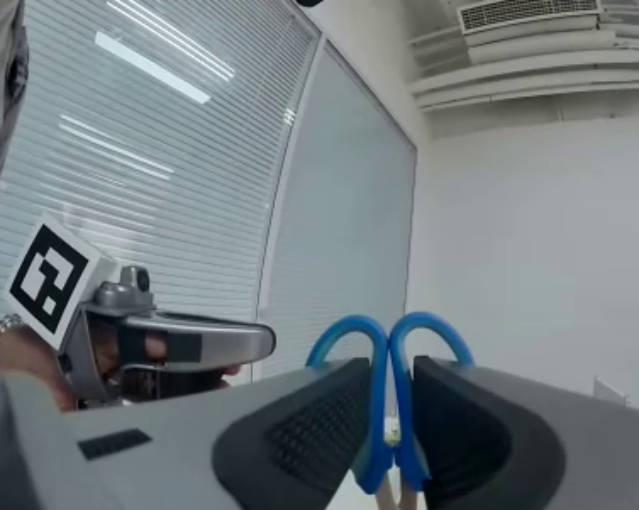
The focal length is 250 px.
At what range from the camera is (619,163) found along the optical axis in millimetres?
868

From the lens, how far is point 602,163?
3.130ft

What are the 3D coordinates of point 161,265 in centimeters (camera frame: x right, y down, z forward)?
(-42.2, 3.1, 67.1)

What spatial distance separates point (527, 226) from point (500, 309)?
584mm

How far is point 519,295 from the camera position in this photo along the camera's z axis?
50.24 inches

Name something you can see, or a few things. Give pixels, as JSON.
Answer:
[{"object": "scissors", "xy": [385, 429]}]

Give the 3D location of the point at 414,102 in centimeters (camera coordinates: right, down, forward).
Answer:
(65.3, -113.2, 160.2)

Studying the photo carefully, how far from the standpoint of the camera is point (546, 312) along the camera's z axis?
1.147m

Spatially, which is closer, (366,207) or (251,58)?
(251,58)

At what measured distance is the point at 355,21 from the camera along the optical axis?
3.544 feet

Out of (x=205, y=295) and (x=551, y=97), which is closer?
(x=205, y=295)

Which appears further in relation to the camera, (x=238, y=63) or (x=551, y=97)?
(x=551, y=97)

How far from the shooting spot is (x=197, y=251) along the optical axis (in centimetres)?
73.2

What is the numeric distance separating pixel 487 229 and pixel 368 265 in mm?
918

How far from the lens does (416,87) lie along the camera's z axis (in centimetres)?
149.6

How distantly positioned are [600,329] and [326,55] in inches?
83.01

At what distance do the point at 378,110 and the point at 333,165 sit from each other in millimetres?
555

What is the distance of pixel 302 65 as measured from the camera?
907 mm
